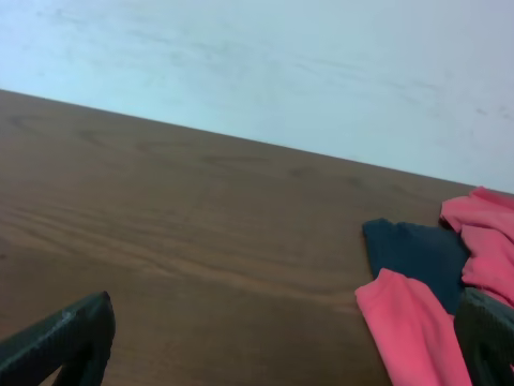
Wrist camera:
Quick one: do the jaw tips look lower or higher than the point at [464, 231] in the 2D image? lower
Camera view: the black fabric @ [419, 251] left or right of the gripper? right
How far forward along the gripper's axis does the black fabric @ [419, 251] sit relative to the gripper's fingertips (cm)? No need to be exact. around 25 cm
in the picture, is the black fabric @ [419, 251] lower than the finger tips no
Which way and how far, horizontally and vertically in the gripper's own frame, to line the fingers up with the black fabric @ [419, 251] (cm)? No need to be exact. 15 cm to the right and 15 cm down
